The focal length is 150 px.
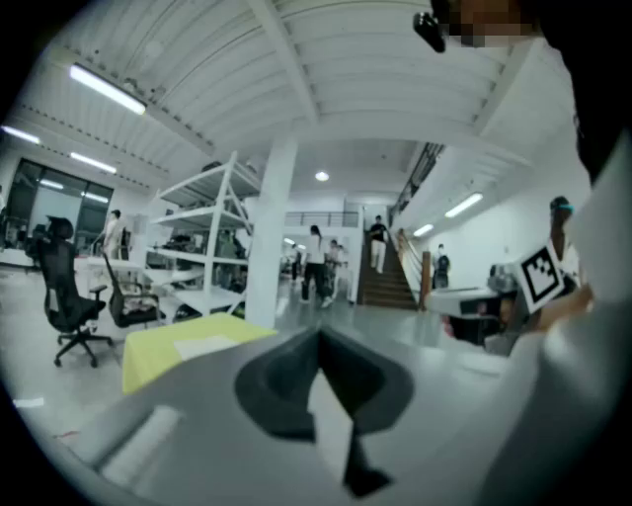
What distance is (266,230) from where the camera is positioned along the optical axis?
1.418 m

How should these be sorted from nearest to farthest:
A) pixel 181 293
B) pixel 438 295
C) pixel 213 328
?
pixel 438 295 < pixel 213 328 < pixel 181 293

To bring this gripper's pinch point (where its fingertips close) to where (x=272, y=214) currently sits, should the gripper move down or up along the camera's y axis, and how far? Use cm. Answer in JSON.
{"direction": "up", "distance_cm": 44.7}

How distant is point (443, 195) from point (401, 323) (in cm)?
262.8

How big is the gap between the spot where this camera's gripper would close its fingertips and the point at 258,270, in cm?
141.3

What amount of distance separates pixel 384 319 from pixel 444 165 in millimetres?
2699

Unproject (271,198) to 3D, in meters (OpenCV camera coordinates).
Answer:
(-0.484, -0.583, 1.453)

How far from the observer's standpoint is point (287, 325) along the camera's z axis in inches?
65.77

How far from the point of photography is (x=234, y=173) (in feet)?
3.972

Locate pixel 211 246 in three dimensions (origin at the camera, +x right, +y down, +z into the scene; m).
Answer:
(-0.839, -0.058, 1.030)

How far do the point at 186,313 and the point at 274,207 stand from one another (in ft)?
5.253

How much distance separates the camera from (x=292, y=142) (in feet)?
5.273

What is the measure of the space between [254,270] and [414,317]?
102.45 inches

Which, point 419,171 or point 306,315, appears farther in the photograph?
point 419,171

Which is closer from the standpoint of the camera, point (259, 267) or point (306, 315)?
point (259, 267)

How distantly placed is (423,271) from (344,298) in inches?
74.19

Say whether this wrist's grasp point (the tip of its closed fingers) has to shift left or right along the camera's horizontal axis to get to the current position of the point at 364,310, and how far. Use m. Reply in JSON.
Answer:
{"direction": "right", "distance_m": 0.877}

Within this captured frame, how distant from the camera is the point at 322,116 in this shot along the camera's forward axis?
139.4 cm

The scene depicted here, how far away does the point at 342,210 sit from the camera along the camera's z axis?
23.441ft

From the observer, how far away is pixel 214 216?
40.94 inches

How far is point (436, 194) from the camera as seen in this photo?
7.820 ft

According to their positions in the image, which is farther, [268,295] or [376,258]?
[376,258]

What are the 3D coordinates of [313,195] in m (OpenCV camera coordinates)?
(-0.205, -3.101, 7.484)

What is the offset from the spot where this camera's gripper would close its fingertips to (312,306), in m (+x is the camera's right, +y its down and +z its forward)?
(-0.097, 0.914, 2.492)

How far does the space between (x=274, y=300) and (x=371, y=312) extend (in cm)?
179.3

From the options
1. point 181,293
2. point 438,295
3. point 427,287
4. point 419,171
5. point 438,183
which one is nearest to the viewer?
point 438,295

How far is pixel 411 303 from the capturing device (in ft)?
8.730
